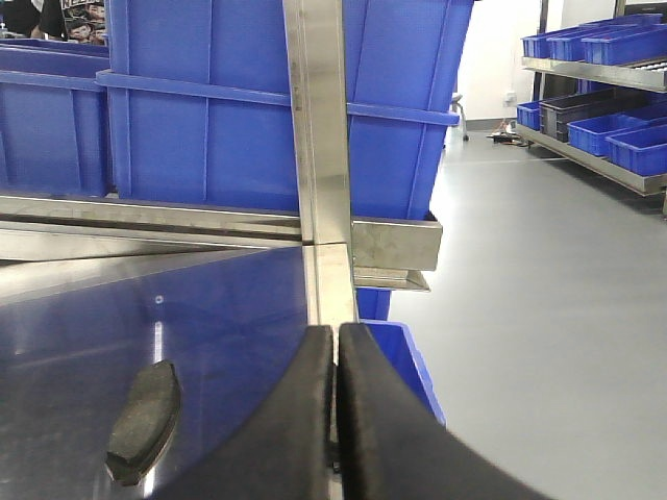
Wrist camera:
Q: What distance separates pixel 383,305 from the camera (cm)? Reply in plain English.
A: Pixel 383,305 lies at roughly 119cm from the camera.
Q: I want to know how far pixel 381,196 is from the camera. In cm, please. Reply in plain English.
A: Pixel 381,196 is at a depth of 74cm.
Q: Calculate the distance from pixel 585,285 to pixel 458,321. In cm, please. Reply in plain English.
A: The vector from pixel 585,285 to pixel 458,321 has a length of 66cm.
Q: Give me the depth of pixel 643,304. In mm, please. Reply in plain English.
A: Relative to the camera, pixel 643,304 sits at a depth of 2086mm.
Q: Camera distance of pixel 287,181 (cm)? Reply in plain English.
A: Pixel 287,181 has a depth from the camera of 72cm.
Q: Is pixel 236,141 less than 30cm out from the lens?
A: no
